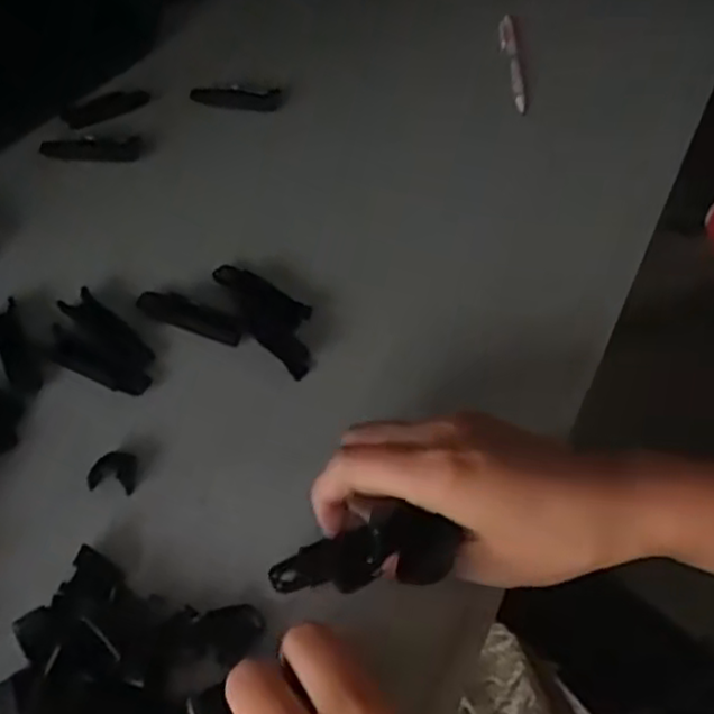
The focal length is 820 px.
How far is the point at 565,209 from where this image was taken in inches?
51.63

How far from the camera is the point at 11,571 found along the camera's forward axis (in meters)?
0.349

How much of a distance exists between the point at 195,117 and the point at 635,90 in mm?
713

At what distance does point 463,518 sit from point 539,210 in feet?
3.435

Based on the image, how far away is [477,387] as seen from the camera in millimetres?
431

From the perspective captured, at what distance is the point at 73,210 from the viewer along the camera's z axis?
0.510m

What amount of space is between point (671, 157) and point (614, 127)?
14.5 centimetres

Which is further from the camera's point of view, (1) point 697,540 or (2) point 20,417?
(2) point 20,417

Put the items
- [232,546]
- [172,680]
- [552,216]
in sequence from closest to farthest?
[172,680] < [232,546] < [552,216]

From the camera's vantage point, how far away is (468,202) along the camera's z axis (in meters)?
1.256

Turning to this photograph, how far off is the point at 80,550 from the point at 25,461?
62 mm

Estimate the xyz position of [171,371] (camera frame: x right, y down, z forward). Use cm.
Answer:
(-9.6, 0.7, 42.7)

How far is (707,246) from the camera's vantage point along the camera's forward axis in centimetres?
126.4

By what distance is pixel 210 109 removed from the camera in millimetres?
590

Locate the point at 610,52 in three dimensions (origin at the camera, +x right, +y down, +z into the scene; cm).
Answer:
(30.6, -36.9, 97.9)

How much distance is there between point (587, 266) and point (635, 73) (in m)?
0.441

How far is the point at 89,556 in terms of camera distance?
0.352m

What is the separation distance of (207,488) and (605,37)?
79.4 cm

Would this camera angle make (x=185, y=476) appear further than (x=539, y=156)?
No

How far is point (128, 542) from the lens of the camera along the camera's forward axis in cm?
36.1

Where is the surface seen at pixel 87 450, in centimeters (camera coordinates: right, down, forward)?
(-12.9, 4.4, 39.3)

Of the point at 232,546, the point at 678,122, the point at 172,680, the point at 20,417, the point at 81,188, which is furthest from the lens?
the point at 678,122
